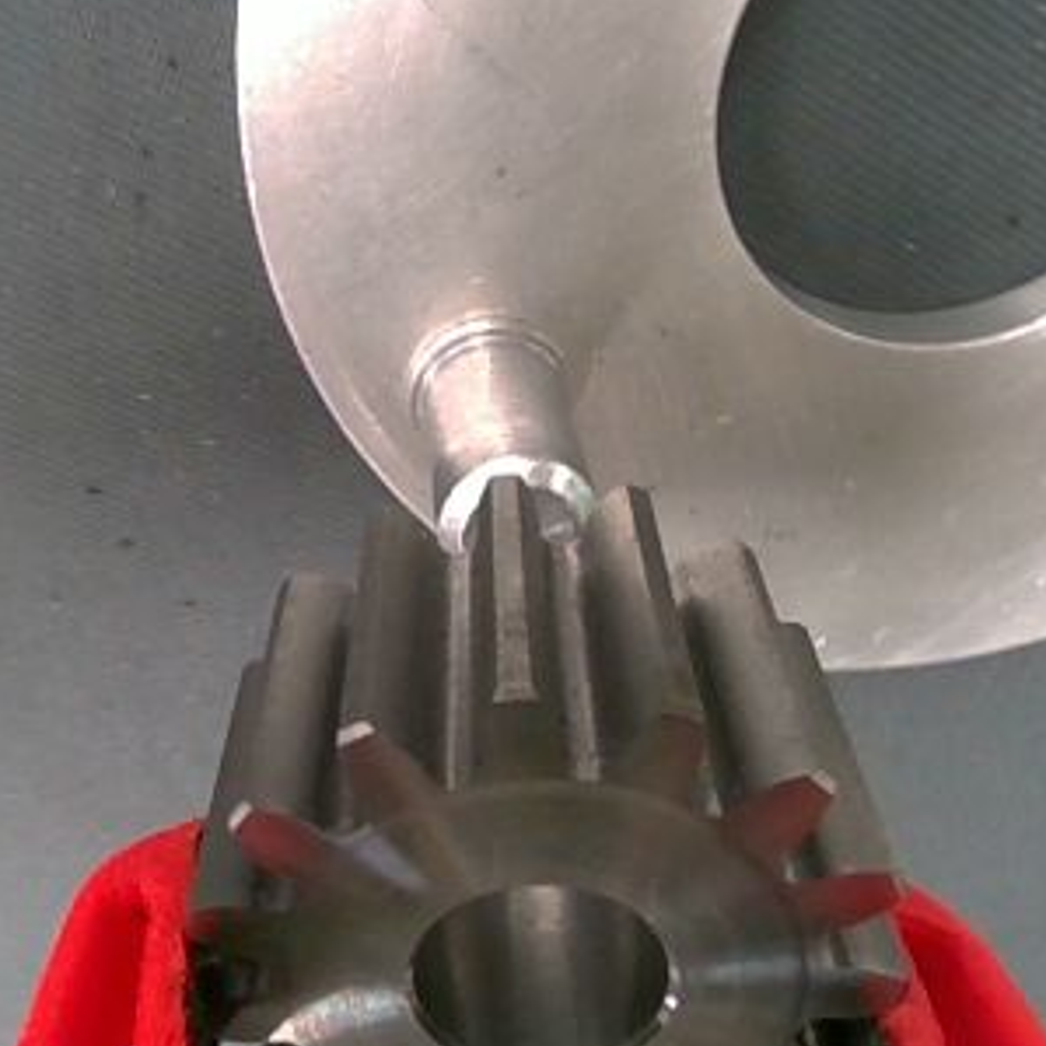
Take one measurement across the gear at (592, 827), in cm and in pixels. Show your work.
Actual size: about 3.7 cm
Edges: (232, 960), (840, 736)
Size in the image = sqrt((840 - 232)^2 + (960 - 736)^2) = 648 px
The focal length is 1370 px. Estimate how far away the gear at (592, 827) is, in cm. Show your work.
Depth = focal length * actual size / size in the image = 1370 * 3.7 / 648 = 7.8 cm
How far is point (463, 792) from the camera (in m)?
0.073
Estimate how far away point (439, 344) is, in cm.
13.5
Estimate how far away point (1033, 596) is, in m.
0.164
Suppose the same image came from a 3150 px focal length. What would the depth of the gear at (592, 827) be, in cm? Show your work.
Depth = focal length * actual size / size in the image = 3150 * 3.7 / 648 = 18.0 cm
